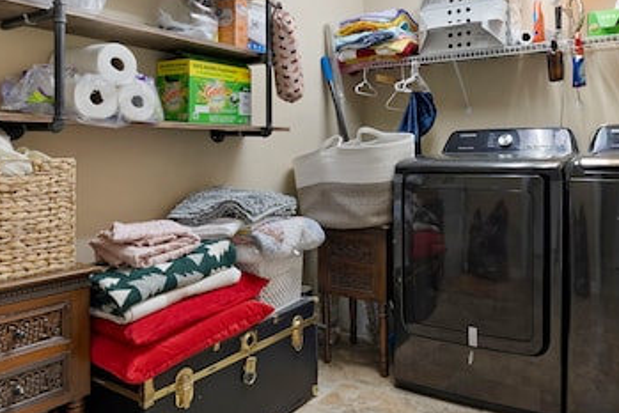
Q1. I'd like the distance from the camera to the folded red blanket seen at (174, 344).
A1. 1.62 m

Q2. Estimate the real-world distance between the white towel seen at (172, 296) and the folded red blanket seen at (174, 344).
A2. 0.13 m

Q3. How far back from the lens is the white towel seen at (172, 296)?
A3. 1.65 m

